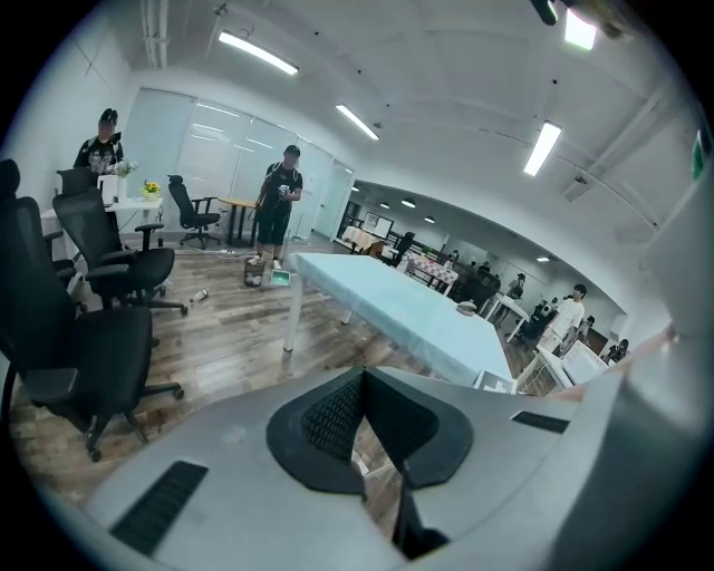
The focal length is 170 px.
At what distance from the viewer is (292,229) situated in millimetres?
3962

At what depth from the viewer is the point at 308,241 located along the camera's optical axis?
432.6 cm

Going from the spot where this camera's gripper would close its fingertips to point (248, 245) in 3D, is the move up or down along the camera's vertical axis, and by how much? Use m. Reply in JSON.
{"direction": "up", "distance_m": 0.767}

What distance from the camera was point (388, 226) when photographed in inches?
134.45

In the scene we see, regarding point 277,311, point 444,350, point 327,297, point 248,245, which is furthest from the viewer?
point 248,245

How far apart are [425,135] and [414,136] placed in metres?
0.295

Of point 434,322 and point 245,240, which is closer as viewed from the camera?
point 434,322

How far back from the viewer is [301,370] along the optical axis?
1.059 m

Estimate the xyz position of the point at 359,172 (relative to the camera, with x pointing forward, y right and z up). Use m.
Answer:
(4.461, -0.032, 3.392)

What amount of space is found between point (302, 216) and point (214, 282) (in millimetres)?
3097

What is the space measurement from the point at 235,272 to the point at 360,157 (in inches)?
185.74

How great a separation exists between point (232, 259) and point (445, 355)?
8.628 ft

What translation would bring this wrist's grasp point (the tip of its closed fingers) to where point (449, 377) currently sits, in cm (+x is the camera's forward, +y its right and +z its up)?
(41.9, 31.1, -27.8)

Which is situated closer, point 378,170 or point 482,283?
point 482,283

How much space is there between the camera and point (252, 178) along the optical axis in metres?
2.653

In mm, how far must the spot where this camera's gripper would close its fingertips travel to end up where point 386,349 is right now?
1612

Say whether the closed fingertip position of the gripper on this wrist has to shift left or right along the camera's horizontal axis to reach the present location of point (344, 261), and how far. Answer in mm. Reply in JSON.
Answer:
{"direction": "left", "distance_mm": 115}

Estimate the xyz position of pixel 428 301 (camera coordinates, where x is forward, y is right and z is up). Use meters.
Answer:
(0.969, 0.407, -0.092)

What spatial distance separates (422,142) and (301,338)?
189.97 inches

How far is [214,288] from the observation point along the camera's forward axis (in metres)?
1.376

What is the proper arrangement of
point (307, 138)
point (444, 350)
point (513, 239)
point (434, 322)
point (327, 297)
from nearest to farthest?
point (444, 350) → point (434, 322) → point (327, 297) → point (307, 138) → point (513, 239)

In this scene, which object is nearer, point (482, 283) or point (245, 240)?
point (482, 283)

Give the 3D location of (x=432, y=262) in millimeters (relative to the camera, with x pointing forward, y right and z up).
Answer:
(2885, 1281, 426)

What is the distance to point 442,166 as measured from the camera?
317.7 centimetres

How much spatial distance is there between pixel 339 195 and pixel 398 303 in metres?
4.925

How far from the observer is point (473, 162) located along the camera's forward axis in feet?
9.028

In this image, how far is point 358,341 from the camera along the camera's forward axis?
5.133 feet
